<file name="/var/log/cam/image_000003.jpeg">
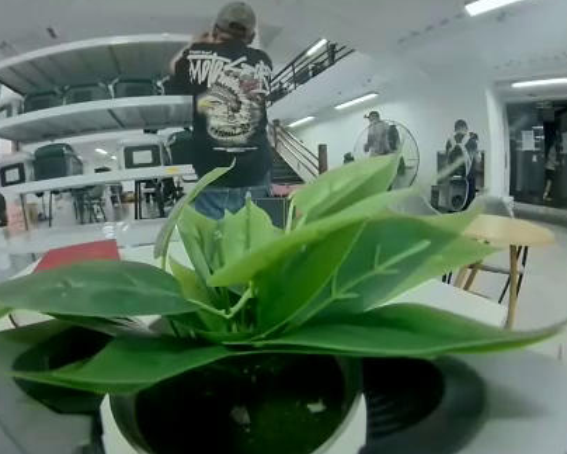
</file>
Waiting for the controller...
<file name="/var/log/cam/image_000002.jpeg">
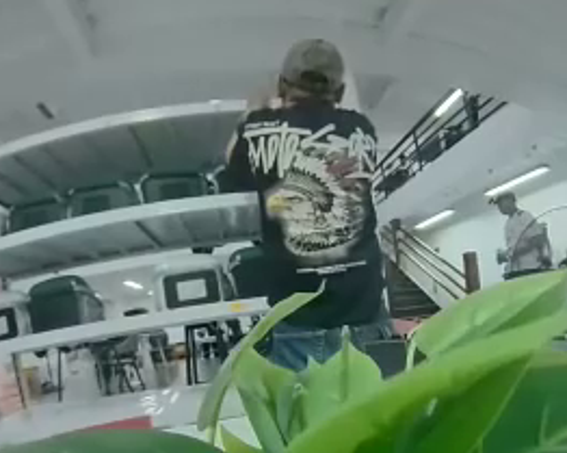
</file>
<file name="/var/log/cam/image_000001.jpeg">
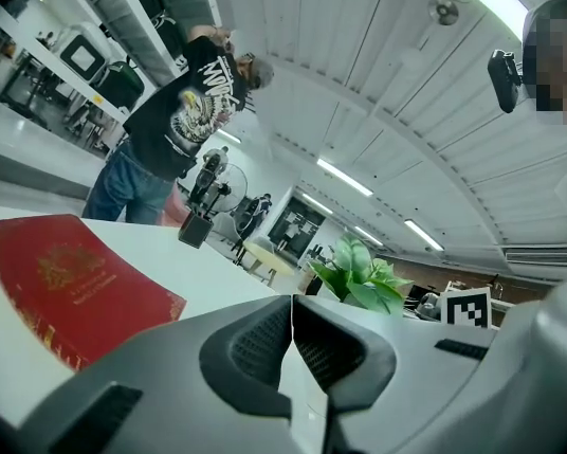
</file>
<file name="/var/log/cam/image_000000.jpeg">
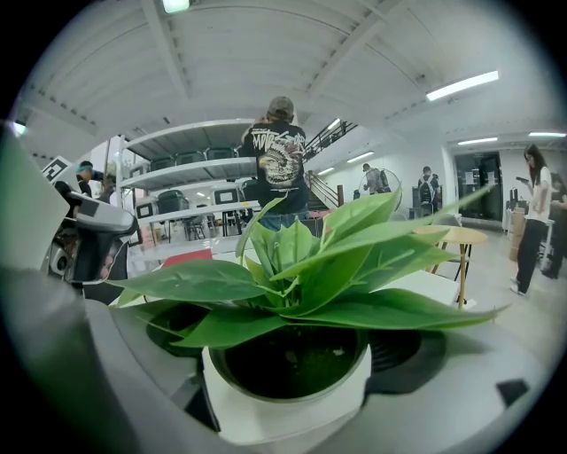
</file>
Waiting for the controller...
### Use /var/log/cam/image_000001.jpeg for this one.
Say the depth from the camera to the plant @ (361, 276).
Approximately 23 cm

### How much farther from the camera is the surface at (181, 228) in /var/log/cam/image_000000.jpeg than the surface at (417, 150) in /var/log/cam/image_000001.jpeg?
263 cm

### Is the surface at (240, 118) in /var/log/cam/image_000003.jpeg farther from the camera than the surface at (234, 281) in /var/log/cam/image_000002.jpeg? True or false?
False

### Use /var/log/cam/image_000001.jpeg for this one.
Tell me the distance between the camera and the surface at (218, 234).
Approximately 194 cm

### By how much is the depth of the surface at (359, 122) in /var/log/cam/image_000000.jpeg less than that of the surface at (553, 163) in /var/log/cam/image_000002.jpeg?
148 cm

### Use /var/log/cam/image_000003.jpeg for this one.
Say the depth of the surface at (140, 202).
Approximately 327 cm

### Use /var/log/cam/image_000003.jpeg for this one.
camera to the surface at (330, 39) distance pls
Approximately 225 cm

